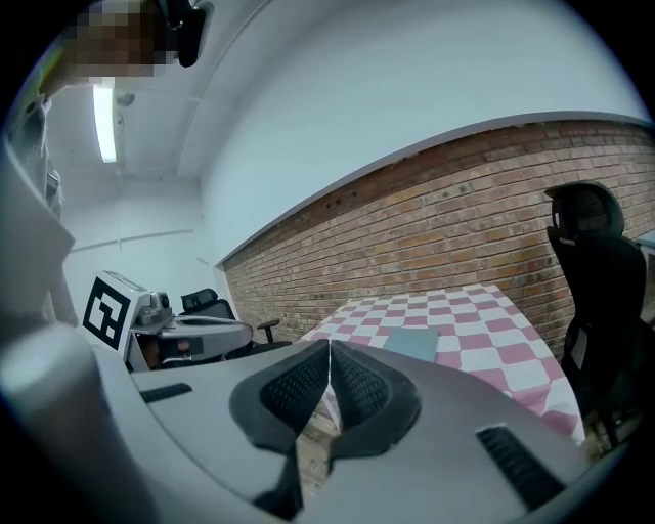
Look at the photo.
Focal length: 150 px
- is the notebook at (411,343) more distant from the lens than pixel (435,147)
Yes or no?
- No.
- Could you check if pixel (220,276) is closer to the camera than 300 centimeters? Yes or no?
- Yes.
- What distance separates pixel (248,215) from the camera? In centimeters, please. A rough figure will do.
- 131 centimeters.
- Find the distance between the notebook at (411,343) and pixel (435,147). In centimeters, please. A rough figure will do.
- 85 centimeters.
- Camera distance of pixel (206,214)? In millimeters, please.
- 2119 millimeters.
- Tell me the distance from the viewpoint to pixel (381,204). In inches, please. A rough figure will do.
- 31 inches.
